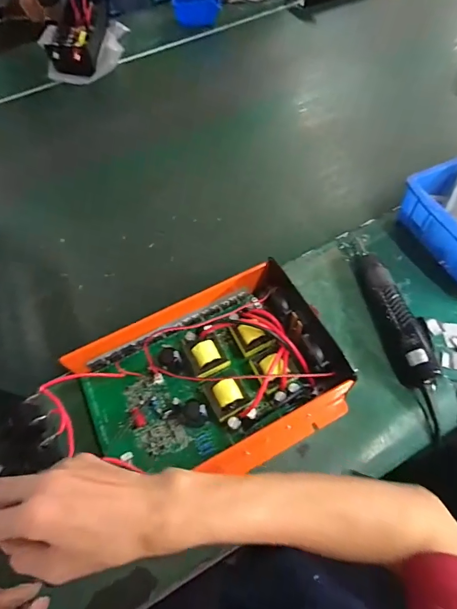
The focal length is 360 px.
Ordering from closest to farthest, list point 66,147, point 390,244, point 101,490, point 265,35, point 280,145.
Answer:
point 101,490 → point 390,244 → point 66,147 → point 265,35 → point 280,145

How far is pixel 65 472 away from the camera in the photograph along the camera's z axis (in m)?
0.274

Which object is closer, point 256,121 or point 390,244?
point 390,244

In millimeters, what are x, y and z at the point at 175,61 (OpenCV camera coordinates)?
(-149, -684, 998)

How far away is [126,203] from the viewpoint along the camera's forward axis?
3.567 feet

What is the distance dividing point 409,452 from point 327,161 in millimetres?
1027

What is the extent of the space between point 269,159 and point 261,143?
57 mm

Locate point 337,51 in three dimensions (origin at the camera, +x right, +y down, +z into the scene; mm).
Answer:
(331, -771, 1076)

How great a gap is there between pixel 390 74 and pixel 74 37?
907 mm

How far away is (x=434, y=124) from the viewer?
1033mm

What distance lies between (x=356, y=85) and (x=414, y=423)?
3.537ft

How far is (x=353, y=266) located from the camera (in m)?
0.570

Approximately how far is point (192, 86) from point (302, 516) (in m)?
1.125

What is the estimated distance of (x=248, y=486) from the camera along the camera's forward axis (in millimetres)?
303

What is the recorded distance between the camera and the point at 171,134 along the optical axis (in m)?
1.092

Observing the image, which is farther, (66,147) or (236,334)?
(66,147)

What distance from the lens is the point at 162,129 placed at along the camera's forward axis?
3.514 feet

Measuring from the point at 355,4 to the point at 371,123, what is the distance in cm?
33.0

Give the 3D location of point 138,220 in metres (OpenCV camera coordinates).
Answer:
(-0.279, -0.261, 1.123)

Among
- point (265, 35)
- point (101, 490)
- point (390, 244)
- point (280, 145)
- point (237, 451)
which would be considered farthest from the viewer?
point (280, 145)

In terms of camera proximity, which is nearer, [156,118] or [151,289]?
[156,118]

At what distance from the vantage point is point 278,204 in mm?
1280

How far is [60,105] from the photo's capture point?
2.904ft
